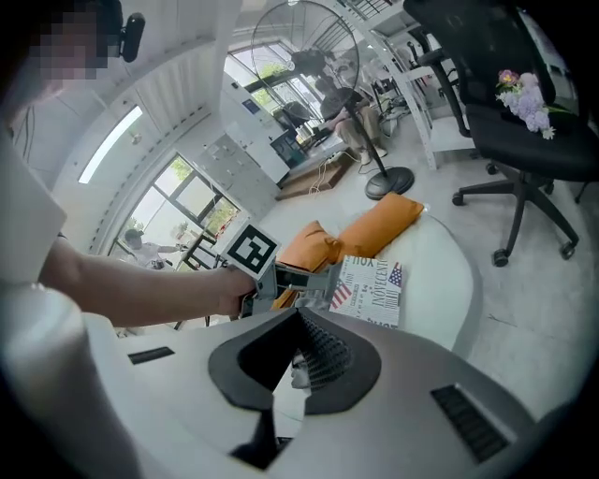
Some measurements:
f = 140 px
3D distance between the spot at pixel (x=264, y=258) and the spot at pixel (x=280, y=152) - 3.8 metres
the spot at pixel (x=228, y=243) range from camera - 0.2 metres
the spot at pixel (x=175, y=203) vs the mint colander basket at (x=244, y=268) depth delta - can't see any mint colander basket
camera depth of the book - 0.3 metres
